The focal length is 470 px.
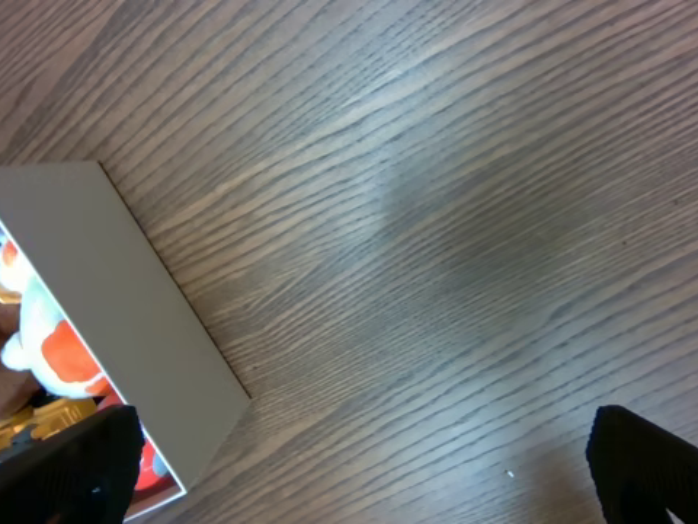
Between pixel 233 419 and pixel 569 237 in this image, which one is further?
pixel 233 419

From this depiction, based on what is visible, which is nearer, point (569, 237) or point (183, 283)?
point (569, 237)

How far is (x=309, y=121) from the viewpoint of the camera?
0.278 m

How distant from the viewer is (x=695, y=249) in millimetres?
257

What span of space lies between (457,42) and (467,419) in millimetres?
230

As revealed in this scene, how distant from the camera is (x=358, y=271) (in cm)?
29.6

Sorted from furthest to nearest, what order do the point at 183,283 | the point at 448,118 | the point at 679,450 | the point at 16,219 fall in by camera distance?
the point at 183,283 > the point at 448,118 > the point at 16,219 > the point at 679,450

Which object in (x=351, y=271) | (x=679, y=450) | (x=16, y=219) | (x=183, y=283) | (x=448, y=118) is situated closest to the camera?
(x=679, y=450)

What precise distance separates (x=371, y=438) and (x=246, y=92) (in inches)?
9.41

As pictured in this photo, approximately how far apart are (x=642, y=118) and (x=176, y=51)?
26.6cm

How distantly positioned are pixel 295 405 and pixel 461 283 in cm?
14.3

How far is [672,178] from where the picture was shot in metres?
0.250

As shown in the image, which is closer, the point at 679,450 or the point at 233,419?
the point at 679,450

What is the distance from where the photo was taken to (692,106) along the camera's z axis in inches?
9.46

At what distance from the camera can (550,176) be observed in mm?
262

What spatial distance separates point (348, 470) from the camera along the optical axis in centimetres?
33.4

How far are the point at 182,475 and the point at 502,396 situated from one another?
194 mm

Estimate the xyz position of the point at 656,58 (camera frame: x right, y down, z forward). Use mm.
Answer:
(159, -105, 238)

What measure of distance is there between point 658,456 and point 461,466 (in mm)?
271

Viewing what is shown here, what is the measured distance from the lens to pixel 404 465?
1.066 feet

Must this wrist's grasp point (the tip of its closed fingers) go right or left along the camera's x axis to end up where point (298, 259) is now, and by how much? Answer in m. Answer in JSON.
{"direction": "left", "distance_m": 0.033}

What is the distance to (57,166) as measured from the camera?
273 mm

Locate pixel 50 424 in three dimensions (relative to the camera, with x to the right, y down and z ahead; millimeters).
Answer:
(-197, 107, 313)

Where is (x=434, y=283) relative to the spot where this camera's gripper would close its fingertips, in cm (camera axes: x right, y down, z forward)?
(5.1, -2.2, 19.4)

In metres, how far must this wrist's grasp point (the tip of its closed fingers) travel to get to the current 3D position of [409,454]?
0.251

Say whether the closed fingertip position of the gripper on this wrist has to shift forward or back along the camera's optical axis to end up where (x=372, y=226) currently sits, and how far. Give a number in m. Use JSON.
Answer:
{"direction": "forward", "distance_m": 0.192}

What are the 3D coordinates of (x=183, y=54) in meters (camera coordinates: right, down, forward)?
(-0.098, -0.124, 0.281)
